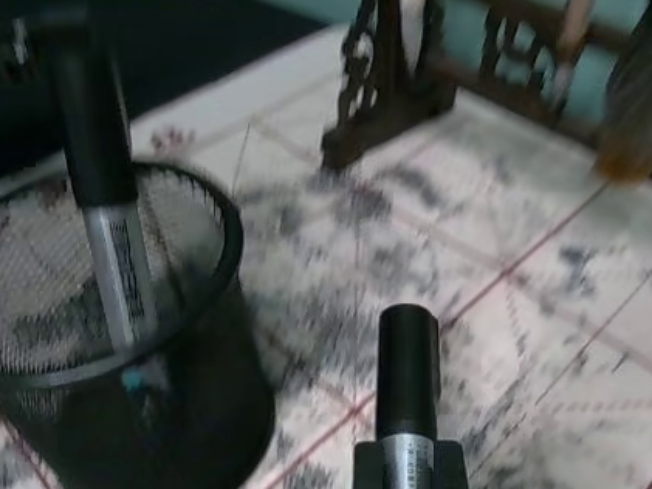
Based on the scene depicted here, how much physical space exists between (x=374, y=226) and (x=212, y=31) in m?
0.259

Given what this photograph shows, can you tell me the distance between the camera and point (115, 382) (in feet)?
0.509

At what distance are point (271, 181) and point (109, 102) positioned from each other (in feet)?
0.534

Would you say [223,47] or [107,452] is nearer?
[107,452]

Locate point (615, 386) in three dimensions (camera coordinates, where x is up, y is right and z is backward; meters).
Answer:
(-0.057, 0.117, -0.235)

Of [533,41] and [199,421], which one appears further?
[533,41]

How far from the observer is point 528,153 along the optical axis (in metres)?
0.349

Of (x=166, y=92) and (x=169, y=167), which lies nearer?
(x=169, y=167)

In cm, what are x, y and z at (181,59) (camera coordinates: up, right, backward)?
(13.4, -10.3, -45.6)

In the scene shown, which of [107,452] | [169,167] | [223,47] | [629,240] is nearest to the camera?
[107,452]

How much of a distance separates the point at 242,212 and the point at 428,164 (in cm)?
10.8

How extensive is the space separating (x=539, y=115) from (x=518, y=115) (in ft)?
0.042

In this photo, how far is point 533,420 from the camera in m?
0.228

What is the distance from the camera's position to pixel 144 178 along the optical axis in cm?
21.0

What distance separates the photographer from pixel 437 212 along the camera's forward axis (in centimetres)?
31.7

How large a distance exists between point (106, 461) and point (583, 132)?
0.225m

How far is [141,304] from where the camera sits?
204 millimetres

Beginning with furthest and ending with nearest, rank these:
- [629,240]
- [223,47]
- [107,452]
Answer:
[223,47]
[629,240]
[107,452]

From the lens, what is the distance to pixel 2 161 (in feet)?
1.220

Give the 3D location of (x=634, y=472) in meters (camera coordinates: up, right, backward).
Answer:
(-0.083, 0.112, -0.209)

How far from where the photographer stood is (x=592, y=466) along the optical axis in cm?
21.2

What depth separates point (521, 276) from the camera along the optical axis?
28.1 centimetres

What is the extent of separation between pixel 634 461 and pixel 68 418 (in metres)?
0.190
